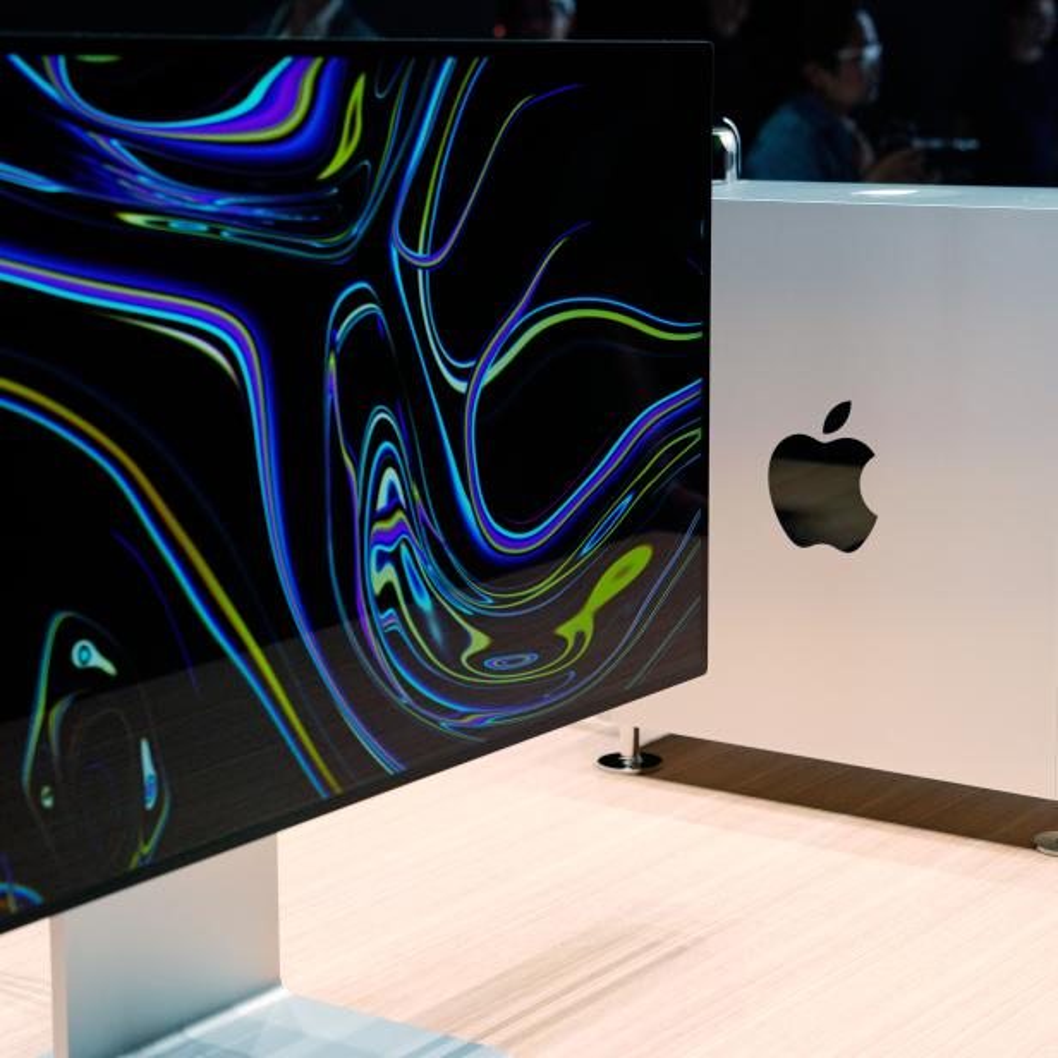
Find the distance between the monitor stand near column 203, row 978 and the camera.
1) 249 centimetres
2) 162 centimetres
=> 2) 162 centimetres
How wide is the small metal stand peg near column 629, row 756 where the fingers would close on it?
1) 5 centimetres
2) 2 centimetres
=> 1) 5 centimetres
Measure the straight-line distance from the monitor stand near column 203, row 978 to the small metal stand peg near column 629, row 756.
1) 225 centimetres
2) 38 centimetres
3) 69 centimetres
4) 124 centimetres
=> 3) 69 centimetres
